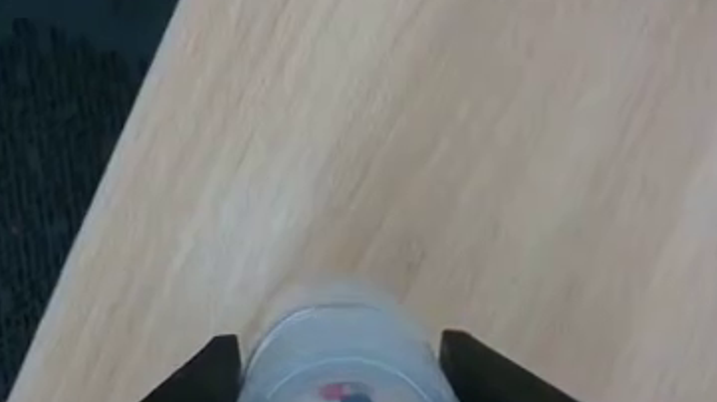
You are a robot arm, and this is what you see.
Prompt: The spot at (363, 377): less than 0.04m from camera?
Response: No

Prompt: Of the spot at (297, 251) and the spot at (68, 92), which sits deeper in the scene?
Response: The spot at (68, 92)

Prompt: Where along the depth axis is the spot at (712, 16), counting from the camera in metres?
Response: ~0.166m

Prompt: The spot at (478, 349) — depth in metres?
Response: ~0.101m

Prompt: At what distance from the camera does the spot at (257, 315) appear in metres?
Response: ~0.151m

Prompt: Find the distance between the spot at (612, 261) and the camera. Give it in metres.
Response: ~0.158m

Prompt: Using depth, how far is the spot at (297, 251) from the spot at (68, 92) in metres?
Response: ~0.504m

